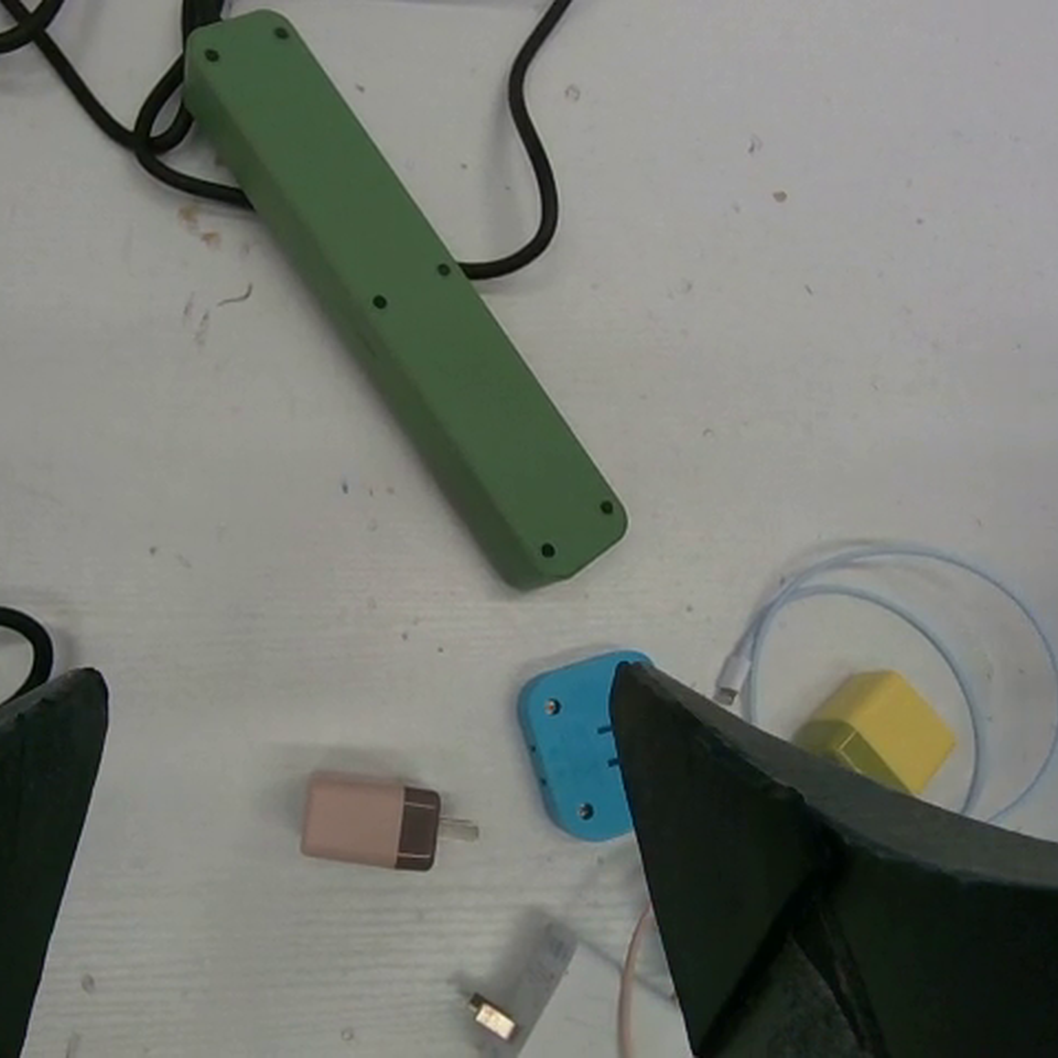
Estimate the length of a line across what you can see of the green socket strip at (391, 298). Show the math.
Actual size ≈ 5.0 cm
Edge pixels: (343, 331), (450, 258)
Size in pixels = √((450 − 343)² + (331 − 258)²) = 130 px
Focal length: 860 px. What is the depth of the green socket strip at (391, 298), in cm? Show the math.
Depth = focal length × actual size ÷ size in pixels = 860 × 5.0 ÷ 130 = 33.1 cm
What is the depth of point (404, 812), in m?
0.282
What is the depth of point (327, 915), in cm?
31.1
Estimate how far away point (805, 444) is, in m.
0.375
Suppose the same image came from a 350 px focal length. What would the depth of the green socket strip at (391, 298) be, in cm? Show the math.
Depth = focal length × actual size ÷ size in pixels = 350 × 5.0 ÷ 130 = 13.5 cm
